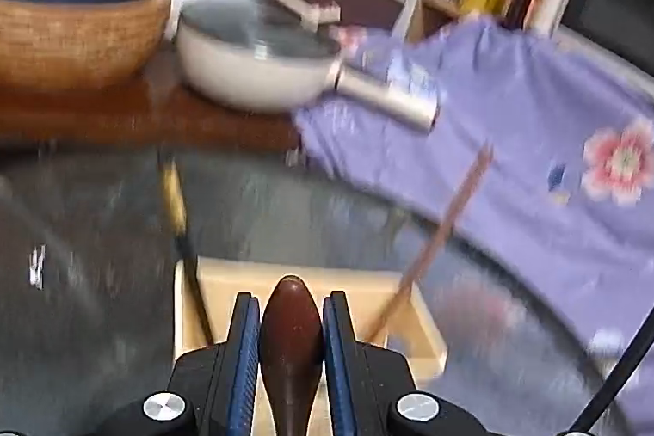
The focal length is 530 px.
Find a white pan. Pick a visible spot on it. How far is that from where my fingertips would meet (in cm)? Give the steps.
Where the fingertips would meet: pixel (293, 308), depth ≈ 13.1 cm
White pan: pixel (260, 62), depth ≈ 78.4 cm
Forward = object depth - fingertip depth = 78.4 - 13.1 = 65.3 cm
Right of the fingertips ≈ -5.1 cm
Down from the fingertips ≈ -19.8 cm
Total distance = √(forward² + right² + down²) = √(65.3² + (-5.1)² + (-19.8)²) = 68.4 cm
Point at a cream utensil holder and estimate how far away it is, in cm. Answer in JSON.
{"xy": [421, 323], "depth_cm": 29.3}
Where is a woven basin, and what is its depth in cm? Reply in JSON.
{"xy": [58, 22], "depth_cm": 64.9}
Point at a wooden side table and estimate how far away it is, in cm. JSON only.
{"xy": [38, 113], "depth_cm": 68.4}
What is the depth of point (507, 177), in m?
0.854
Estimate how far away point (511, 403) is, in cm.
44.8
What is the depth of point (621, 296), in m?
0.683
